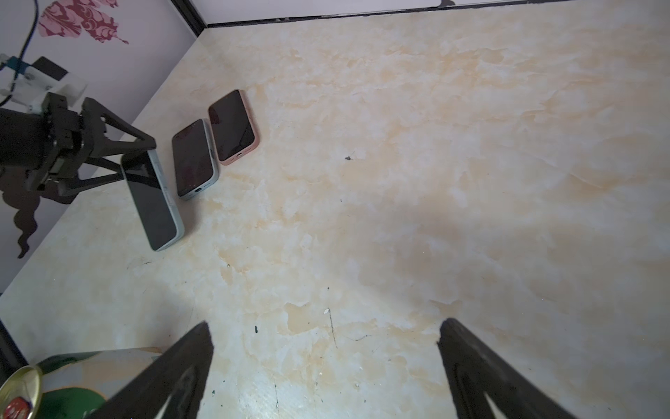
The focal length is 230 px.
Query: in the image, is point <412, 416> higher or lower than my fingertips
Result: Lower.
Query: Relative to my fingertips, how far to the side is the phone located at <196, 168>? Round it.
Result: Left 0.22 metres.
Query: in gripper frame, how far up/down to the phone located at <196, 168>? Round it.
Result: Down 0.04 metres.
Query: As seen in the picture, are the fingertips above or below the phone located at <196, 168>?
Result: Below.
